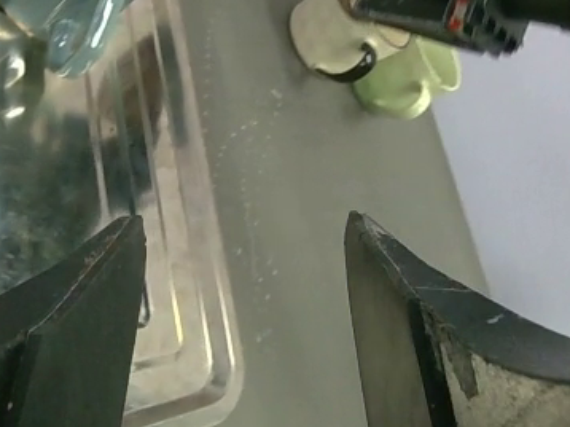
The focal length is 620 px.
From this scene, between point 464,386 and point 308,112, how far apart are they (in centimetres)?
52.4

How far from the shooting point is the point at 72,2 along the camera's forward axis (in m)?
0.341

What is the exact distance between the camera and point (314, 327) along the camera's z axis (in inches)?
19.98

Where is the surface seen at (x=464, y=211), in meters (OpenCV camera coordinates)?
(0.222, -0.005, 0.797)

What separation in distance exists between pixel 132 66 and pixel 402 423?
1.228ft

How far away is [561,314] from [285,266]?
17.68 inches

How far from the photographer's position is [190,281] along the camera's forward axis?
41.7 cm

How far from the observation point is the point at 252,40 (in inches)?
21.51

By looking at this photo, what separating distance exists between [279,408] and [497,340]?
393 mm

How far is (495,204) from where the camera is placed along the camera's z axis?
2.698 ft

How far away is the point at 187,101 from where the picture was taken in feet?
1.488

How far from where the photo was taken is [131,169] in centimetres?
40.2

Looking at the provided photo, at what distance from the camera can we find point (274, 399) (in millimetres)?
452

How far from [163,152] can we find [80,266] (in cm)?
32.8

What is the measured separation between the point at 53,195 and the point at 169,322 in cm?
10.8

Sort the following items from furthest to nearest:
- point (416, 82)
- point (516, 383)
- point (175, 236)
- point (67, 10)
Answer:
point (416, 82)
point (175, 236)
point (67, 10)
point (516, 383)

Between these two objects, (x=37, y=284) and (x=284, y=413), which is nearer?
(x=37, y=284)

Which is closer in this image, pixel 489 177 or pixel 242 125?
pixel 242 125

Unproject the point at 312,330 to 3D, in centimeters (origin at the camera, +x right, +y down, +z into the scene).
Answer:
(2.1, 9.1, 50.4)

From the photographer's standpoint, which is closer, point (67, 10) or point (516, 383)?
point (516, 383)

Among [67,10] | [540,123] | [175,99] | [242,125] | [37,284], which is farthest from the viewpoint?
[540,123]

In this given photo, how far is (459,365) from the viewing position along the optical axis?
0.239 ft

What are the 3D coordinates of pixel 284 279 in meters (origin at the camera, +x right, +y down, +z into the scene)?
(-0.002, 0.051, 0.495)
